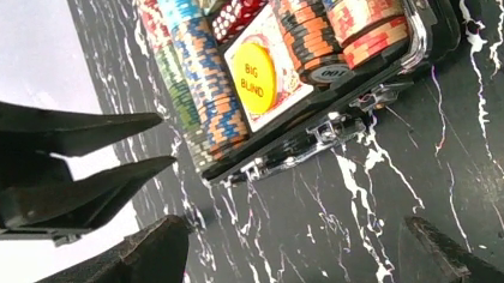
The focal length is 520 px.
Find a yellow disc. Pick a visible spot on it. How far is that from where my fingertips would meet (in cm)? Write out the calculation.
Where the fingertips would meet: at (288, 227), depth ≈ 14.9 cm
Yellow disc: at (253, 64), depth ≈ 34.9 cm
Ahead = object depth - fingertip depth = 34.9 - 14.9 = 20.0 cm
Right of the fingertips ≈ -3.4 cm
Down from the fingertips ≈ -8.6 cm
Straight-line distance = sqrt(ahead^2 + right^2 + down^2) = sqrt(20.0^2 + (-3.4)^2 + (-8.6)^2) = 22.0 cm
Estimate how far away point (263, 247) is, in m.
0.501
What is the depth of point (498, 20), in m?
0.241
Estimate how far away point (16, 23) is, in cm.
77.4
